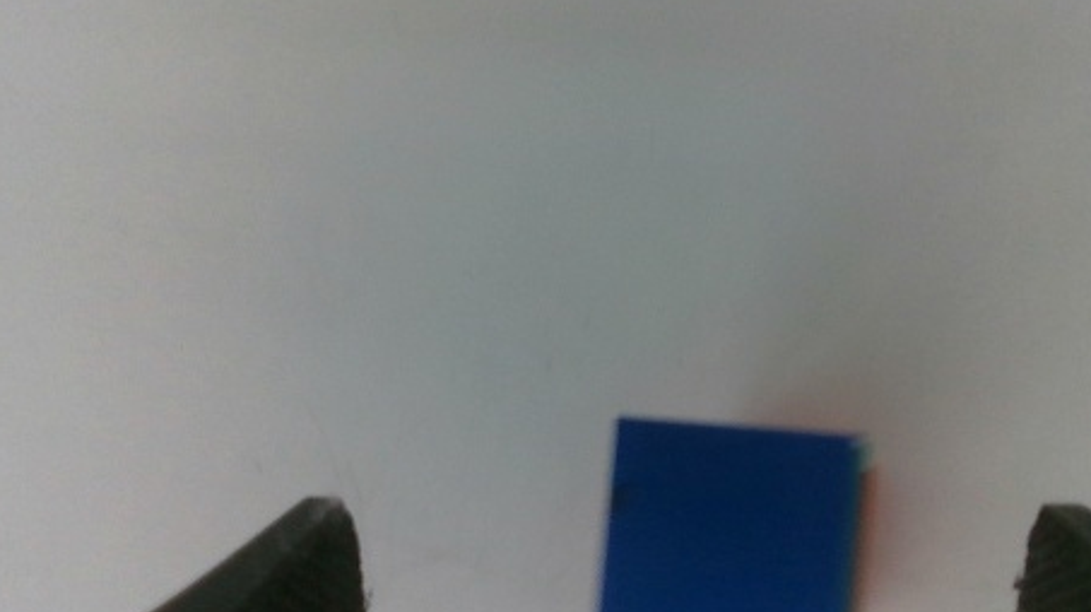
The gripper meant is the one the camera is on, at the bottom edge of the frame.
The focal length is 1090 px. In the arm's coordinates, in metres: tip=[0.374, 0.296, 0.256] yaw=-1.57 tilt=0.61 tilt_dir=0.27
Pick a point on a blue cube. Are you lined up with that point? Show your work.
Blue cube: pixel (733, 514)
Spot straight below the gripper: (753, 574)
Gap right in the image ≈ -0.004 m
Gap up in the image ≈ 0.011 m
Image right, in the arm's axes = (cos(yaw), sin(yaw)) = (cos(-1.57), sin(-1.57)) = (0.001, -1.000)
Image up, in the arm's axes = (-sin(yaw), cos(yaw)) = (1.000, 0.001)
Move = gap right × image right + gap up × image up = -0.004 × (0.001, -1.000) + 0.011 × (1.000, 0.001) = (0.011, 0.004) m
Target = tip + move = (0.374, 0.296) + (0.011, 0.004) = (0.385, 0.300) m
Length of the move = √(0.011² + 0.004²) = 0.012 m
Lined up (within 0.02 m)? 0.012 < 0.02, so yes
